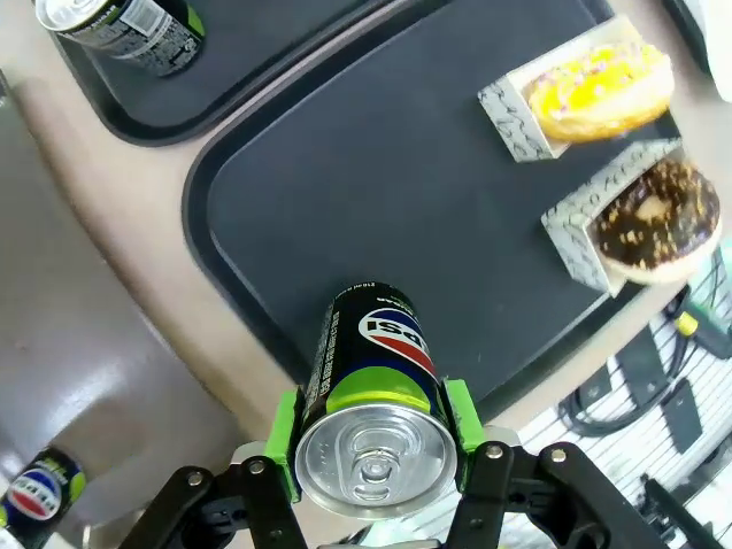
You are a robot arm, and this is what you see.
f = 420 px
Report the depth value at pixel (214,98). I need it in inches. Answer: 9.3 inches
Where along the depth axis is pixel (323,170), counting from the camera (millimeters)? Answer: 251 millimeters
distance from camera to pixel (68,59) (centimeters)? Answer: 21.4 centimeters
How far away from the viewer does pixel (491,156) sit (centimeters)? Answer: 25.6 centimeters
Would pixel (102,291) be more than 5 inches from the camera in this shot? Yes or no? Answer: yes
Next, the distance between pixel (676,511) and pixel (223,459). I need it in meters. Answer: 0.526 meters
